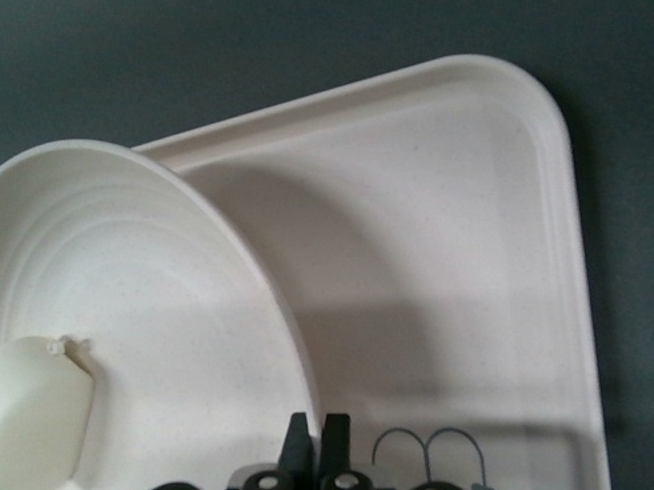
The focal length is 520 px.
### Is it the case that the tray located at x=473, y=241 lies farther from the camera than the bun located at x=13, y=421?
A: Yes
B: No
B: No

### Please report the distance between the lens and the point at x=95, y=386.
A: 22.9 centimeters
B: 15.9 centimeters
A: 22.9 centimeters

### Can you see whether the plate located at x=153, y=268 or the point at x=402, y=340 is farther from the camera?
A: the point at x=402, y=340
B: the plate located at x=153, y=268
B: the plate located at x=153, y=268

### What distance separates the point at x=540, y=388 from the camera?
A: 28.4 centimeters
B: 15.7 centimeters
B: 15.7 centimeters

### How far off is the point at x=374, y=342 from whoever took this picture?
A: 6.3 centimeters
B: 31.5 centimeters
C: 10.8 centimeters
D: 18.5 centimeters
D: 18.5 centimeters

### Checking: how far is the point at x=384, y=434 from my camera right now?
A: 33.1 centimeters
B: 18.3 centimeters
B: 18.3 centimeters

